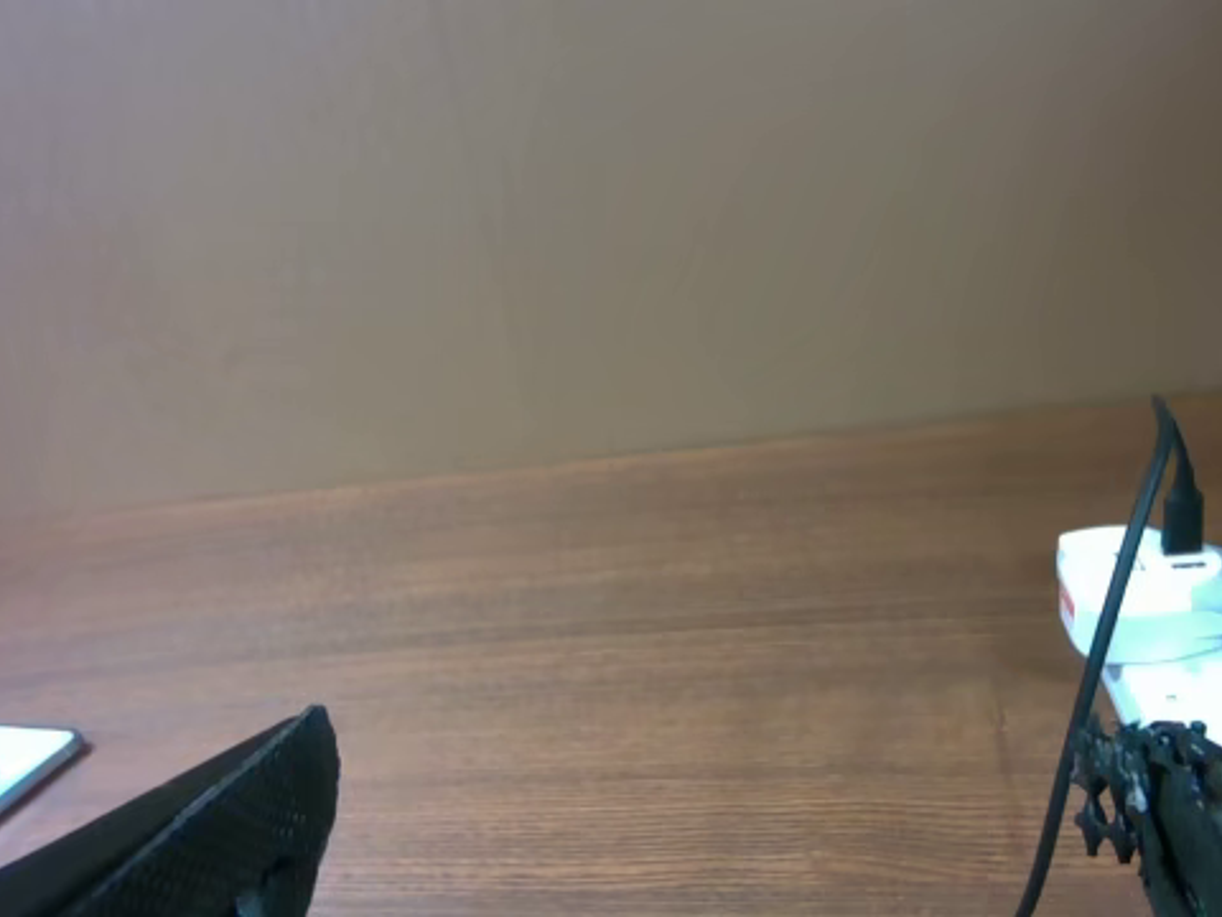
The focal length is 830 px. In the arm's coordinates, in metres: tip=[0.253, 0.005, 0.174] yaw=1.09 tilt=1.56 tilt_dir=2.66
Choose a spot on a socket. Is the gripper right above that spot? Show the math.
Socket: at (1215, 668)
Going straight down, the gripper lands: below the picture
Offset right in the picture ~ 0.159 m
Offset up in the picture ~ 0.177 m
Picture right, in the arm's axes = (cos(yaw), sin(yaw)) = (cos(1.09), sin(1.09)) = (0.462, 0.887)
Picture up, in the arm's axes = (-sin(yaw), cos(yaw)) = (-0.887, 0.462)
Move = offset right * picture right + offset up * picture up = 0.159 * (0.462, 0.887) + 0.177 * (-0.887, 0.462) = (-0.084, 0.223) m
Target = tip + move = (0.253, 0.005) + (-0.084, 0.223) = (0.169, 0.228) m
Distance to move = sqrt((-0.084)**2 + 0.223**2) = 0.238 m
Lined up (within 0.02 m)? 0.238 >= 0.02, so no
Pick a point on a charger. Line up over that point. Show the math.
Charger: at (1121, 635)
Going straight down, the gripper lands: below the picture
Offset right in the picture ~ 0.129 m
Offset up in the picture ~ 0.191 m
Picture right, in the arm's axes = (cos(yaw), sin(yaw)) = (cos(1.09), sin(1.09)) = (0.462, 0.887)
Picture up, in the arm's axes = (-sin(yaw), cos(yaw)) = (-0.887, 0.462)
Move = offset right * picture right + offset up * picture up = 0.129 * (0.462, 0.887) + 0.191 * (-0.887, 0.462) = (-0.110, 0.203) m
Target = tip + move = (0.253, 0.005) + (-0.110, 0.203) = (0.143, 0.208) m
Distance to move = sqrt((-0.110)**2 + 0.203**2) = 0.231 m
Lined up before the move (within 0.02 m)? 0.231 >= 0.02, so no
